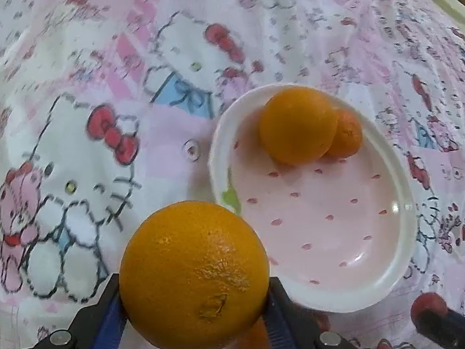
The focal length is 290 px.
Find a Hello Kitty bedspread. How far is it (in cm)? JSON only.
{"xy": [133, 22], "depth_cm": 22.4}
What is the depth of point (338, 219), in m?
0.23
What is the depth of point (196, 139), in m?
0.22
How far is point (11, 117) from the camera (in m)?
0.18
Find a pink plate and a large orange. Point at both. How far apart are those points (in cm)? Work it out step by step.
Pink plate: at (334, 226), depth: about 22.4 cm
Large orange: at (193, 271), depth: about 9.3 cm
Offset across the image: about 11.9 cm
Depth offset = 22.4 - 9.3 = 13.1 cm
Distance = sqrt(offset across the image^2 + depth offset^2) = sqrt(11.9^2 + 13.1^2) = 17.7 cm
